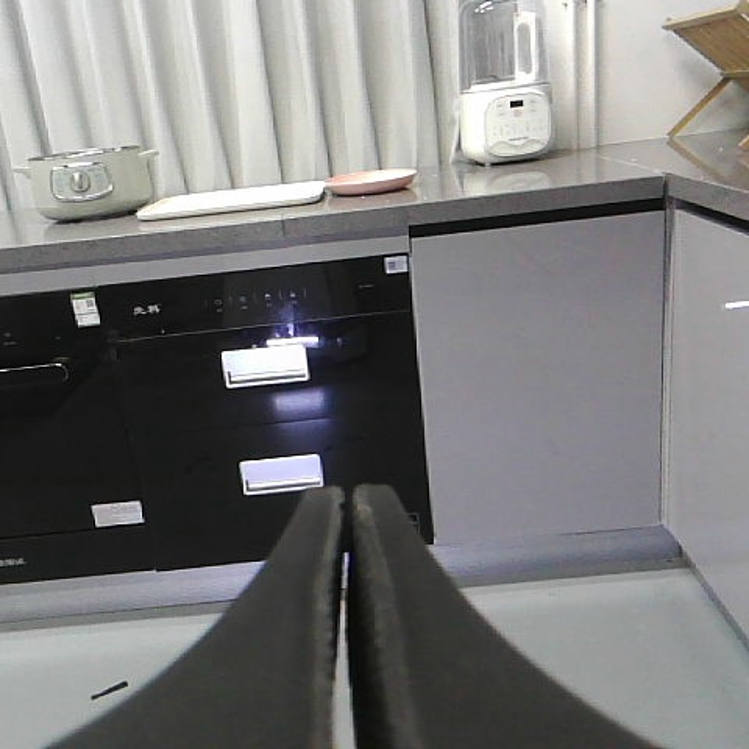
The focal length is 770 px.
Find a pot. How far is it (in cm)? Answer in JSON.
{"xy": [88, 183], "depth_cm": 158.8}
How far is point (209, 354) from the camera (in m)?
1.495
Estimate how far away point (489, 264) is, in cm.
142.6
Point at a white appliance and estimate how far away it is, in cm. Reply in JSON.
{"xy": [507, 117], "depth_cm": 174.6}
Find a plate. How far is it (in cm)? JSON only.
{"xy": [383, 180], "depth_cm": 153.4}
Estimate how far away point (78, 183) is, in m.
1.582
